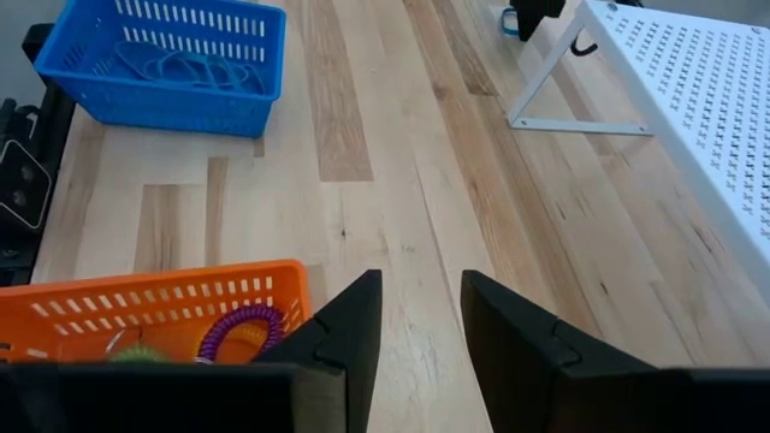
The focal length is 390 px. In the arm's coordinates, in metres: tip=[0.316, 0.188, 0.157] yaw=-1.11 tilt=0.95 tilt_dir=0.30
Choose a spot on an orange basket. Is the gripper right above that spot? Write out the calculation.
Orange basket: pixel (63, 318)
Spot straight below the gripper: (344, 388)
Gap right in the picture ~ -0.157 m
Gap up in the picture ~ 0.022 m
Picture right, in the arm's axes = (cos(yaw), sin(yaw)) = (cos(-1.11), sin(-1.11)) = (0.445, -0.896)
Picture up, in the arm's axes = (-sin(yaw), cos(yaw)) = (0.896, 0.445)
Move = gap right * picture right + gap up * picture up = -0.157 * (0.445, -0.896) + 0.022 * (0.896, 0.445) = (-0.050, 0.150) m
New position = tip + move = (0.316, 0.188) + (-0.050, 0.150) = (0.266, 0.338) m
Length of the move = sqrt((-0.050)**2 + 0.150**2) = 0.158 m
Lined up (within 0.02 m)? 0.158 >= 0.02, so no
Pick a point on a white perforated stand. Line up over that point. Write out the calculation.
White perforated stand: pixel (688, 60)
Spot straight below the gripper: (344, 388)
Gap right in the picture ~ 0.236 m
Gap up in the picture ~ 0.222 m
Picture right, in the arm's axes = (cos(yaw), sin(yaw)) = (cos(-1.11), sin(-1.11)) = (0.445, -0.896)
Picture up, in the arm's axes = (-sin(yaw), cos(yaw)) = (0.896, 0.445)
Move = gap right * picture right + gap up * picture up = 0.236 * (0.445, -0.896) + 0.222 * (0.896, 0.445) = (0.304, -0.113) m
New position = tip + move = (0.316, 0.188) + (0.304, -0.113) = (0.620, 0.075) m
Length of the move = sqrt(0.304**2 + (-0.113)**2) = 0.324 m
Already lined up (within 0.02 m)? 0.324 >= 0.02, so no
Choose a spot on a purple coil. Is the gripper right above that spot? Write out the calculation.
Purple coil: pixel (260, 312)
Spot straight below the gripper: (344, 388)
Gap right in the picture ~ -0.057 m
Gap up in the picture ~ 0.037 m
Picture right, in the arm's axes = (cos(yaw), sin(yaw)) = (cos(-1.11), sin(-1.11)) = (0.445, -0.896)
Picture up, in the arm's axes = (-sin(yaw), cos(yaw)) = (0.896, 0.445)
Move = gap right * picture right + gap up * picture up = -0.057 * (0.445, -0.896) + 0.037 * (0.896, 0.445) = (0.008, 0.068) m
New position = tip + move = (0.316, 0.188) + (0.008, 0.068) = (0.324, 0.256) m
Length of the move = sqrt(0.008**2 + 0.068**2) = 0.068 m
Lined up (within 0.02 m)? 0.068 >= 0.02, so no
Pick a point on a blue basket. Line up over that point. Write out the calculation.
Blue basket: pixel (234, 30)
Spot straight below the gripper: (344, 388)
Gap right in the picture ~ -0.122 m
Gap up in the picture ~ 0.283 m
Picture right, in the arm's axes = (cos(yaw), sin(yaw)) = (cos(-1.11), sin(-1.11)) = (0.445, -0.896)
Picture up, in the arm's axes = (-sin(yaw), cos(yaw)) = (0.896, 0.445)
Move = gap right * picture right + gap up * picture up = -0.122 * (0.445, -0.896) + 0.283 * (0.896, 0.445) = (0.199, 0.235) m
New position = tip + move = (0.316, 0.188) + (0.199, 0.235) = (0.515, 0.423) m
Length of the move = sqrt(0.199**2 + 0.235**2) = 0.308 m
Already lined up (within 0.02 m)? 0.308 >= 0.02, so no
